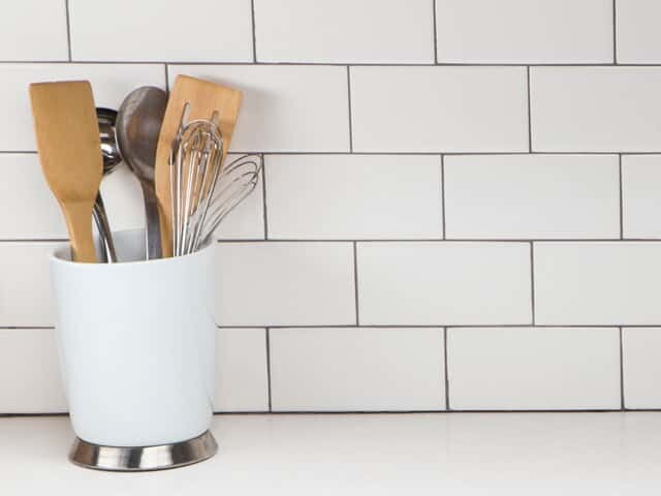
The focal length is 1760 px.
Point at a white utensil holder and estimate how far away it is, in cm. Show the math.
Location: (137, 355)
Edge pixels: (127, 231), (146, 469)
Size in the image = √((146 − 127)² + (469 − 231)²) = 239 px
True size ≈ 18.6 cm
Depth = focal length × true size ÷ size in the image = 1760 × 18.6 ÷ 239 = 137.0 cm
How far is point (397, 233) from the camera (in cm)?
148.5
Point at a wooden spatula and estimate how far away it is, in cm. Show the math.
Location: (69, 155)
Edge pixels: (59, 83), (86, 260)
Size in the image = √((86 − 59)² + (260 − 83)²) = 179 px
True size ≈ 14.2 cm
Depth = focal length × true size ÷ size in the image = 1760 × 14.2 ÷ 179 = 139.6 cm
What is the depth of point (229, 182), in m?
1.48
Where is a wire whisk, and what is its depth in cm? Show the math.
Location: (205, 182)
Edge pixels: (196, 250), (214, 112)
Size in the image = √((214 − 196)² + (250 − 112)²) = 139 px
True size ≈ 11.2 cm
Depth = focal length × true size ÷ size in the image = 1760 × 11.2 ÷ 139 = 141.8 cm
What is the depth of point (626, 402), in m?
1.51
